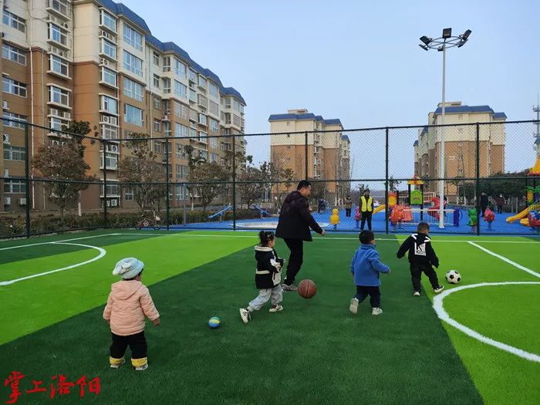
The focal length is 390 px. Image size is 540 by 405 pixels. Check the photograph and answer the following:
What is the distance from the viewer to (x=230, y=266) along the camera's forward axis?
8867 millimetres

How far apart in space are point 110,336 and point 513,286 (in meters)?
6.41

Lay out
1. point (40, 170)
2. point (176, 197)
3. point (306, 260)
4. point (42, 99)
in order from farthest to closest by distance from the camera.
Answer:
1. point (176, 197)
2. point (42, 99)
3. point (40, 170)
4. point (306, 260)

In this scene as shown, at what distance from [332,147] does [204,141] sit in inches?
1556

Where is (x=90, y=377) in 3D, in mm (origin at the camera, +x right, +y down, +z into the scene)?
(-1605, 1567, 3508)

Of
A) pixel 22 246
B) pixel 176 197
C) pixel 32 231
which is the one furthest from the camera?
pixel 176 197

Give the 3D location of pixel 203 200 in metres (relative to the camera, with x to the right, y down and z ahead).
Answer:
(-5.47, -0.13, 32.16)

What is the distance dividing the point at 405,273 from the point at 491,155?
18.9 meters

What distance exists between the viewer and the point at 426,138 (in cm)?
2516

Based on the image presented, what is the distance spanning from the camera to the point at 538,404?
2.95m

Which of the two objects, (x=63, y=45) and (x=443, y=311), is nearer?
(x=443, y=311)

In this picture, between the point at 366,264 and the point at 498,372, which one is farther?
the point at 366,264

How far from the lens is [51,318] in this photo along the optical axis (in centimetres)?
524

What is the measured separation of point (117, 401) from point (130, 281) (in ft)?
3.44

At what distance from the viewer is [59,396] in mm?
3188

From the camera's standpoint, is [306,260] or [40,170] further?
[40,170]

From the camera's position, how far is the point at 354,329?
15.4 ft

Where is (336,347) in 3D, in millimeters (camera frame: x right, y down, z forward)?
(702, 1526, 4125)

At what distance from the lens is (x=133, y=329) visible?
365 cm

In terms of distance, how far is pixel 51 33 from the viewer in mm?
38156

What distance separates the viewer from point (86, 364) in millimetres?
3775

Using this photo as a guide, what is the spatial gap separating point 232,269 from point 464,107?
72.3 metres

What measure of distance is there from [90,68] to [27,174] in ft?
108
